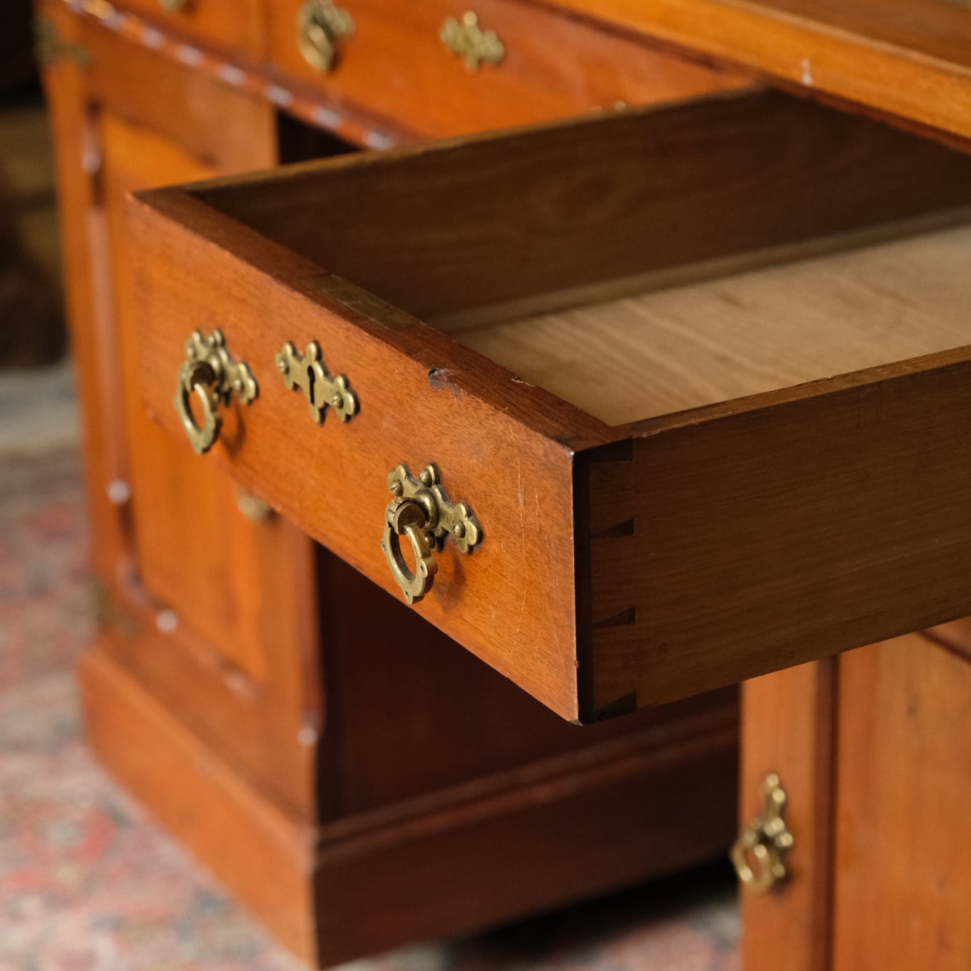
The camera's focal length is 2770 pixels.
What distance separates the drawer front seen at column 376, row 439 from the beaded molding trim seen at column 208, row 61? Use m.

Estimated: 0.98 m.

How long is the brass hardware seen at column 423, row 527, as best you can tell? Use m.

0.06 m end to end.

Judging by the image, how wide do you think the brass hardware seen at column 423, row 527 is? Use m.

roughly 0.04 m

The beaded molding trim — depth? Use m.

Approximately 2.22 m.

